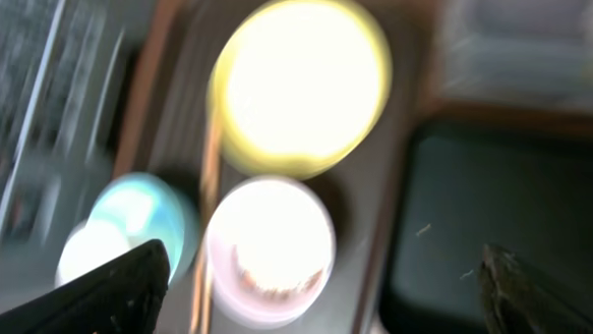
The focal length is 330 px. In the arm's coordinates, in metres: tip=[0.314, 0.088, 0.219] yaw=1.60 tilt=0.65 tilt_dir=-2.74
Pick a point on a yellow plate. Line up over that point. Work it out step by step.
Yellow plate: pixel (302, 73)
Going straight down, the gripper lands at: (382, 225)
Offset right in the image: about -0.080 m
Offset up in the image: about 0.154 m
Image right, in the arm's axes = (cos(yaw), sin(yaw)) = (cos(1.60), sin(1.60)) = (-0.029, 1.000)
Image up, in the arm's axes = (-sin(yaw), cos(yaw)) = (-1.000, -0.029)
Move = offset right * image right + offset up * image up = -0.080 * (-0.029, 1.000) + 0.154 * (-1.000, -0.029) = (-0.152, -0.084) m
New position = tip + move = (0.314, 0.088) + (-0.152, -0.084) = (0.162, 0.004) m
Distance to move = sqrt((-0.152)^2 + (-0.084)^2) = 0.174 m
Lined up before the move (within 0.02 m)? 0.174 >= 0.02, so no
